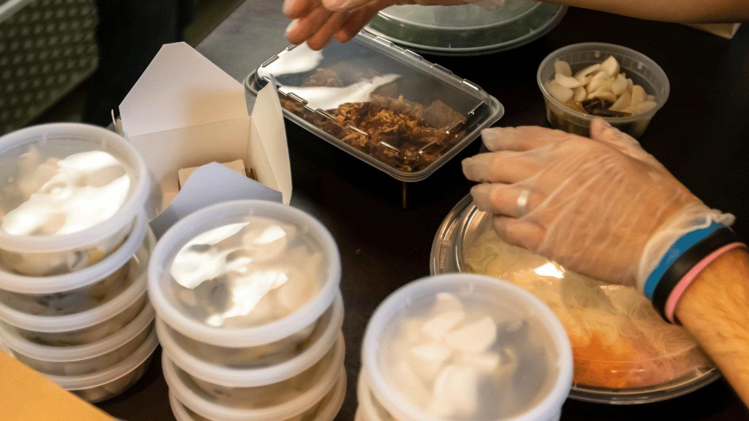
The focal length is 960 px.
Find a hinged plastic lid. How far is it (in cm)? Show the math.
Pixel: (380, 102)
Endpoints: (258, 69), (487, 126)
Apparent size = √((487 − 258)² + (126 − 69)²) = 236 px
Actual size ≈ 19.7 cm
Distance from the camera = focal length × actual size ÷ apparent size = 960 × 19.7 ÷ 236 = 80.1 cm
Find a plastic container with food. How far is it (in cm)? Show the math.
Pixel: (587, 317)
Endpoints: (443, 222), (696, 389)
Apparent size = √((696 − 443)² + (389 − 222)²) = 303 px
Actual size ≈ 20.1 cm
Distance from the camera = focal length × actual size ÷ apparent size = 960 × 20.1 ÷ 303 = 63.7 cm
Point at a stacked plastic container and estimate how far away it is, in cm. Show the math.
Pixel: (61, 252)
Endpoints: (28, 128), (102, 398)
Apparent size = √((102 − 28)² + (398 − 128)²) = 280 px
Actual size ≈ 17.0 cm
Distance from the camera = focal length × actual size ÷ apparent size = 960 × 17.0 ÷ 280 = 58.3 cm
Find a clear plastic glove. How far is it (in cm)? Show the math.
Pixel: (585, 198)
Endpoints: (462, 162), (728, 224)
Apparent size = √((728 − 462)² + (224 − 162)²) = 273 px
Actual size ≈ 18.5 cm
Distance from the camera = focal length × actual size ÷ apparent size = 960 × 18.5 ÷ 273 = 65.1 cm
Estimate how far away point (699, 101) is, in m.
0.828
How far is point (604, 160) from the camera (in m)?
0.660
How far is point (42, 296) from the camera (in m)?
0.574
